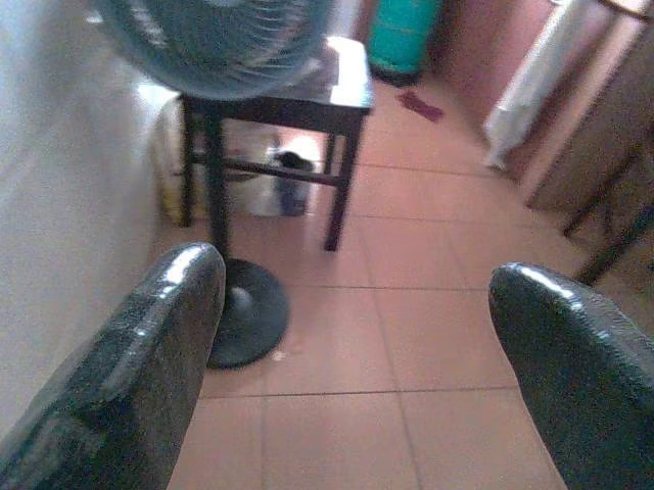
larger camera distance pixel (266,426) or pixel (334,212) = pixel (334,212)
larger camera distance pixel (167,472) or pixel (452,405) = pixel (452,405)
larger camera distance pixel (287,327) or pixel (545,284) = pixel (287,327)
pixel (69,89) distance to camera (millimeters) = 523
